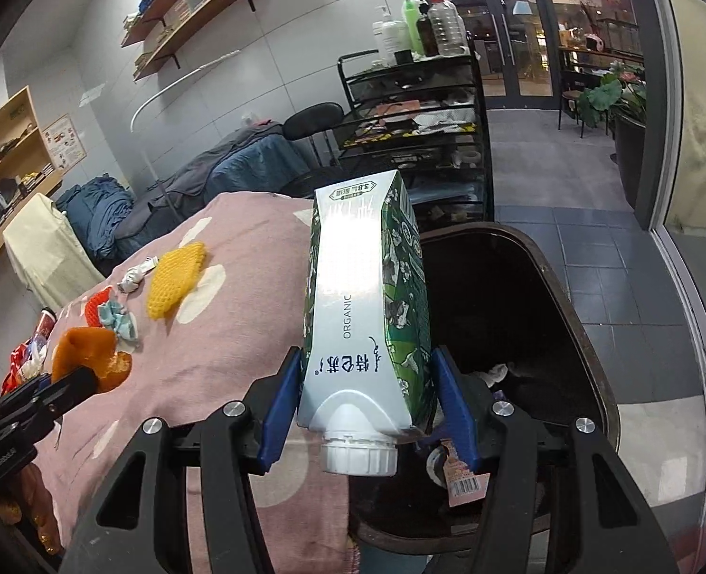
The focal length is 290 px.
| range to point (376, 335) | 99 millimeters |
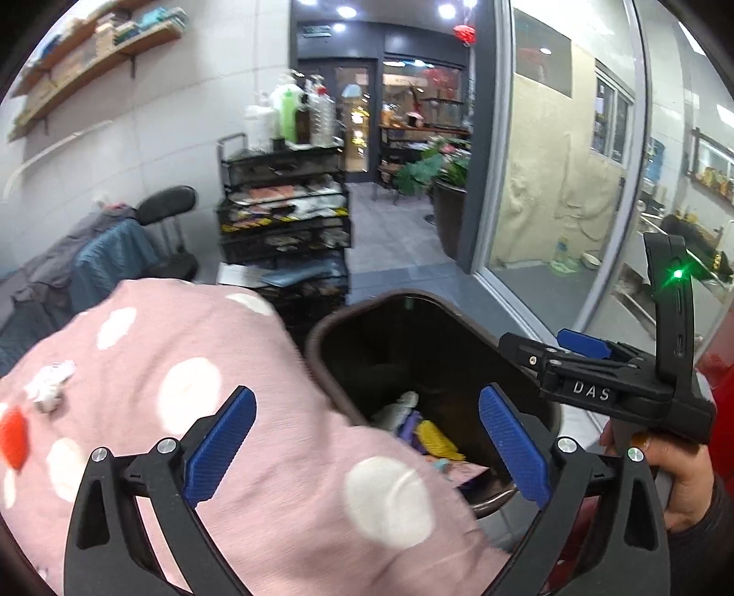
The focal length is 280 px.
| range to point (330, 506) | 135 millimeters |
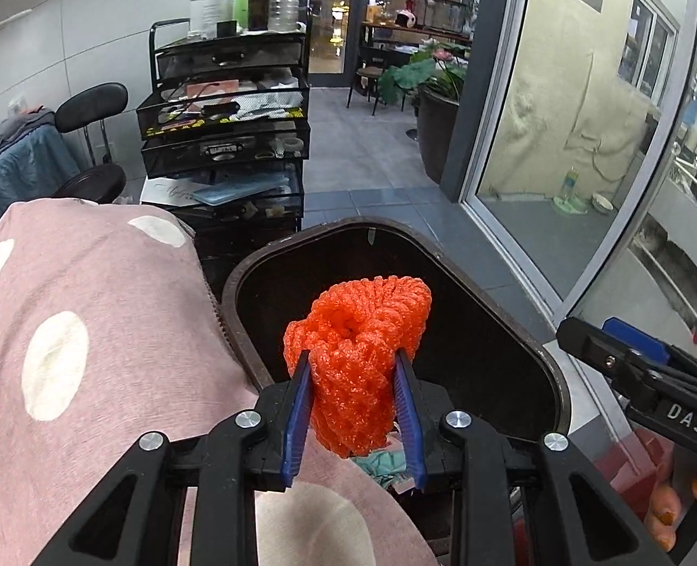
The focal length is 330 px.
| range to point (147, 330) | 173 millimeters |
